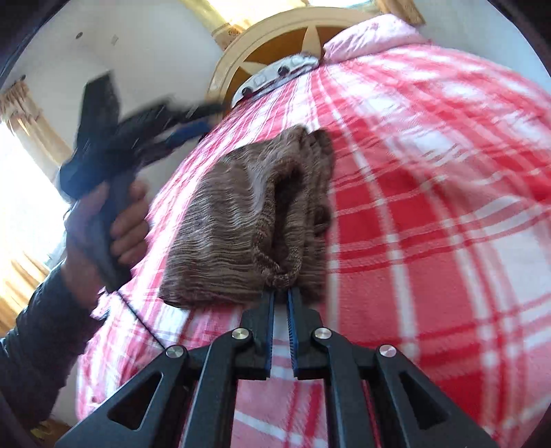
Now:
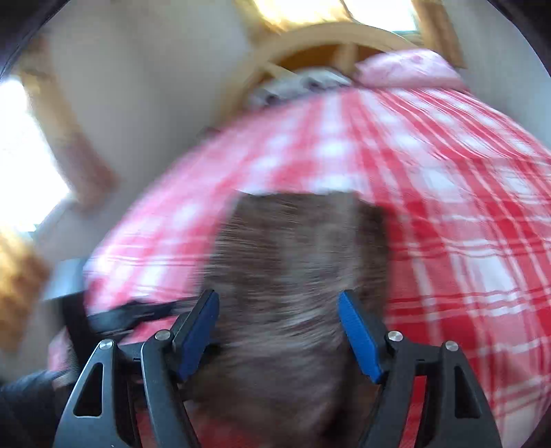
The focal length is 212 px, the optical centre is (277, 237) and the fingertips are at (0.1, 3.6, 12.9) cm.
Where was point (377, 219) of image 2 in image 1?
[320, 139]
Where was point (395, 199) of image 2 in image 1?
[341, 125]
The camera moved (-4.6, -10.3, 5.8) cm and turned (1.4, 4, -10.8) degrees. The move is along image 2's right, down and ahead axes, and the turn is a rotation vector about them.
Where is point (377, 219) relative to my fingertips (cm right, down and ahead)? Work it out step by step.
Same point in image 1: (320, 139)
Lens distortion: too large to triangulate
Estimated depth ≈ 21.8 cm
Right of the camera ≈ 11.2 cm
Down from the camera ≈ -2.0 cm
Offset = (right, down, depth) - fingertips = (11.2, -2.0, 21.8) - (0.1, 3.6, 12.9) = (11.1, -5.6, 8.9) cm
Between the fingers? no
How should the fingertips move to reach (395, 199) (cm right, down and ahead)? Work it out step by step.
Same point in image 1: (341, 125)
Lens distortion: too large to triangulate
Estimated depth ≈ 25.1 cm
Right of the camera ≈ 15.9 cm
Down from the camera ≈ -5.1 cm
Offset = (right, down, depth) - fingertips = (15.9, -5.1, 25.1) - (0.1, 3.6, 12.9) = (15.8, -8.7, 12.2) cm
Between the fingers? no
